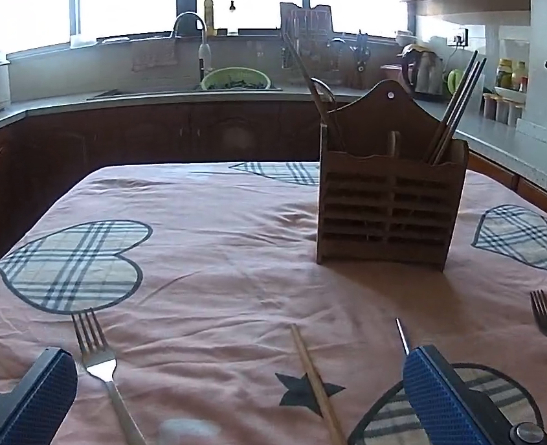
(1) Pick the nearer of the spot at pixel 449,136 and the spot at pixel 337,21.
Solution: The spot at pixel 449,136, it seems.
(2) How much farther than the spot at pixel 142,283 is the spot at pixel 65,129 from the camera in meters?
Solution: 1.12 metres farther.
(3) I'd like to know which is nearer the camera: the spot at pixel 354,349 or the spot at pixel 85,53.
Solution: The spot at pixel 354,349, it seems.
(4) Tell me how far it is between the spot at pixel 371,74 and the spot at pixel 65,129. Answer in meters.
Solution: My estimate is 1.64 metres.
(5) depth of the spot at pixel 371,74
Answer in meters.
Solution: It's about 2.18 metres away.
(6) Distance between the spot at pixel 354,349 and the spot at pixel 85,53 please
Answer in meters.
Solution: I get 2.18 metres.
